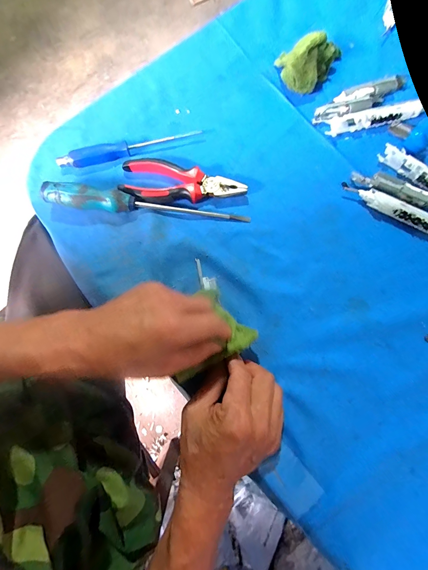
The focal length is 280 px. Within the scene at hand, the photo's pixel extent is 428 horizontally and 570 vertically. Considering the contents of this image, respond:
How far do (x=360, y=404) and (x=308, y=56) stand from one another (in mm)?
438

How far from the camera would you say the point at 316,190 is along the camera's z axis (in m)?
0.37

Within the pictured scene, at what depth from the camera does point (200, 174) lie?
0.36m

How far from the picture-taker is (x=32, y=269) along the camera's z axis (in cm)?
36.8

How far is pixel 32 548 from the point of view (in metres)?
0.25

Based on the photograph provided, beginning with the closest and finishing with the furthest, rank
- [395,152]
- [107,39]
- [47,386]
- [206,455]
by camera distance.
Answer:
[206,455]
[47,386]
[395,152]
[107,39]

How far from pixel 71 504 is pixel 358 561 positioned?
29.0cm

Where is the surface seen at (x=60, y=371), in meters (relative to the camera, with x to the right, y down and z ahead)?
(-0.126, 0.071, 0.230)

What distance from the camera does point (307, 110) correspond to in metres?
0.40

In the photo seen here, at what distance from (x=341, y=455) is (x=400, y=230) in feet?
0.92

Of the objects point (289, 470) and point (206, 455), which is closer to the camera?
point (206, 455)

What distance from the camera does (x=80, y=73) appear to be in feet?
3.76

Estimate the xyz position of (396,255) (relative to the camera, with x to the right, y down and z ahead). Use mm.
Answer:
(228, -36, 350)

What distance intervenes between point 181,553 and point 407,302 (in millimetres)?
346

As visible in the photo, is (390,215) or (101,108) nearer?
(390,215)

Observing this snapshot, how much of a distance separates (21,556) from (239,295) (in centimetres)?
31.0

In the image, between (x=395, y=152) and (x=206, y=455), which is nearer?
(x=206, y=455)

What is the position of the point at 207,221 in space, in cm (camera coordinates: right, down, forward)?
(-0.8, -8.1, 35.6)

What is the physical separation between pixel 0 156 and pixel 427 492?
1.53 m

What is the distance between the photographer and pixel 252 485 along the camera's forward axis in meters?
0.83

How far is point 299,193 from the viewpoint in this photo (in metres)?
0.37

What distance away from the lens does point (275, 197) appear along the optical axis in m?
0.37

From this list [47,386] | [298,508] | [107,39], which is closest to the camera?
[298,508]
